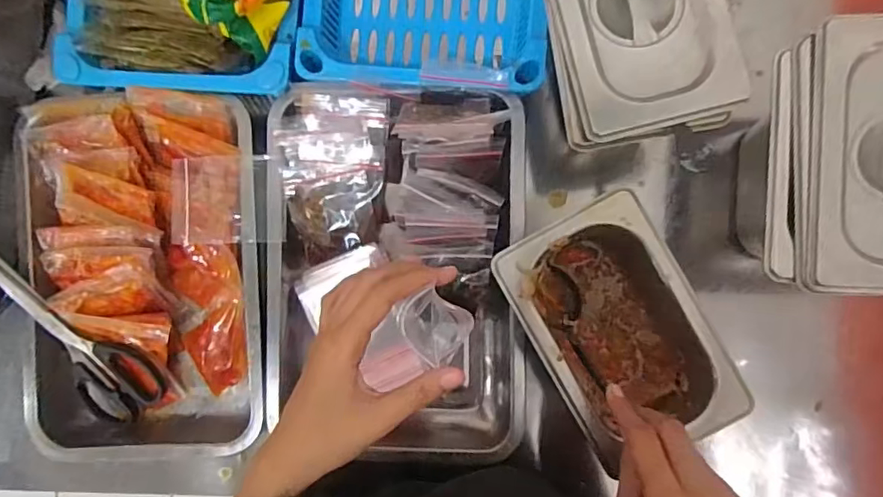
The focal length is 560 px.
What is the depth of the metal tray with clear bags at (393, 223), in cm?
45.5
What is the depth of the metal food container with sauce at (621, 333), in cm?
40.9
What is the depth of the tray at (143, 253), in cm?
47.6
